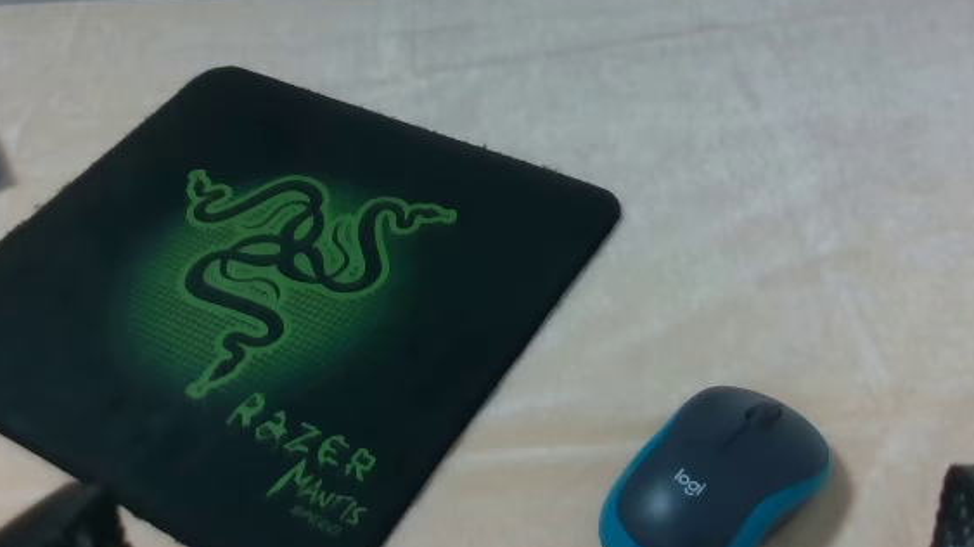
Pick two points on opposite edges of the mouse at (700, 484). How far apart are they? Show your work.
Physical size ≈ 5.2 cm
Edges: (652, 440), (762, 541)
Size in the image = sqrt((762 - 652)^2 + (541 - 440)^2) = 149 px
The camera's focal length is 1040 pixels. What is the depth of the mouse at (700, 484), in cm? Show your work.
Distance = focal length * physical size / size in the image = 1040 * 5.2 / 149 = 36.3 cm
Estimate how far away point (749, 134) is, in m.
0.549
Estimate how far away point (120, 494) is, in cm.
43.9
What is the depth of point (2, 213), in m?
0.573
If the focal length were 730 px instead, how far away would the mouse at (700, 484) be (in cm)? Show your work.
Distance = focal length * physical size / size in the image = 730 * 5.2 / 149 = 25.5 cm
